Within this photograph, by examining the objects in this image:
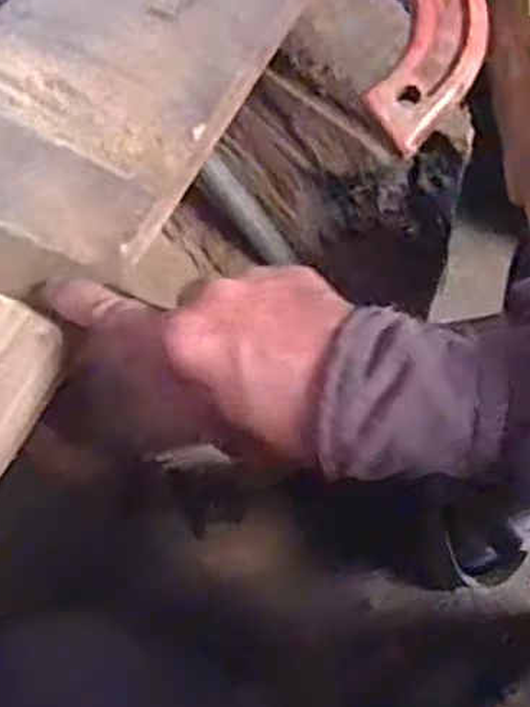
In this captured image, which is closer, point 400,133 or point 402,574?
point 400,133

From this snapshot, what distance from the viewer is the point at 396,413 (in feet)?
1.13

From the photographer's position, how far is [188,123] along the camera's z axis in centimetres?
47.0

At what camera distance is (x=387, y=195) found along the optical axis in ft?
2.03

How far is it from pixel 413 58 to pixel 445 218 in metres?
0.16

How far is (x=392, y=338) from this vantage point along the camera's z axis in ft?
1.18

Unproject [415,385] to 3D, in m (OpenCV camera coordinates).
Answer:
(0.058, 0.012, 0.342)

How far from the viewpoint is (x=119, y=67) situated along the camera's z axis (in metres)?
0.49

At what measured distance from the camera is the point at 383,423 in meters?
0.34

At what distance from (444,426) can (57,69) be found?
1.002 ft

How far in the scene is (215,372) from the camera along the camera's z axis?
1.174 ft

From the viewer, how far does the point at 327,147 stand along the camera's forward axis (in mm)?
611

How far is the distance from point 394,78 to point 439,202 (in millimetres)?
155

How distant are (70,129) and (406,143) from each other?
0.18m

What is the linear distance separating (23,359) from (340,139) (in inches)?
11.67

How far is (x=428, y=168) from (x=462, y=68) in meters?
0.13

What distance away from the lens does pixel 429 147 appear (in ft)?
1.93

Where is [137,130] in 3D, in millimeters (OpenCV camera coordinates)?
(-70, -122, 471)

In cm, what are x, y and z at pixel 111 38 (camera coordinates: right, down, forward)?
(-8.8, -18.1, 49.3)
